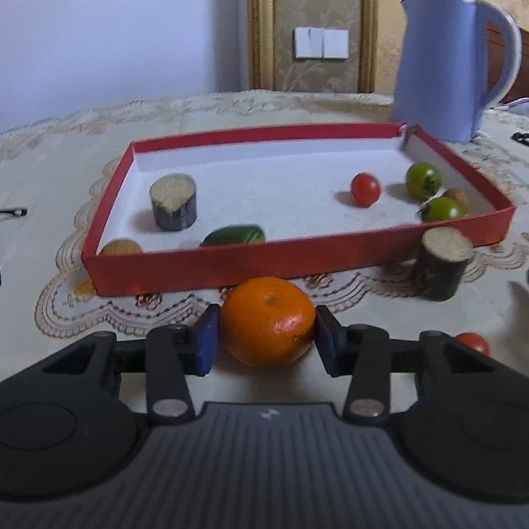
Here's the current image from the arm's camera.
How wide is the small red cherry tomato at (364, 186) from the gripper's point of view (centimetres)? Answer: 2.5 centimetres
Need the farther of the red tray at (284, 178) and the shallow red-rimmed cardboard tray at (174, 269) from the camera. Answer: the red tray
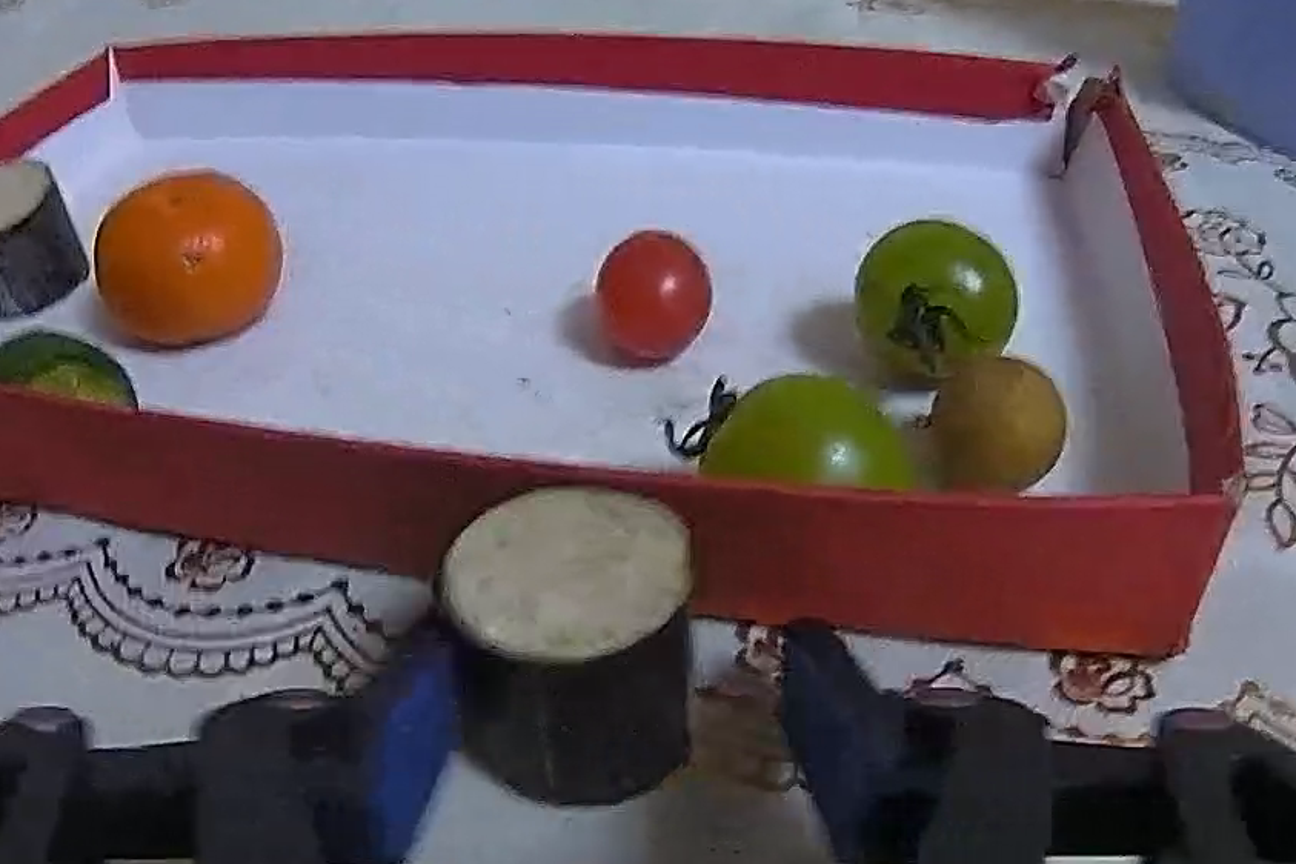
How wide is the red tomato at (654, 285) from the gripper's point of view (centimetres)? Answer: 2.4 centimetres
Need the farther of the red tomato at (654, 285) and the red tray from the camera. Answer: the red tray
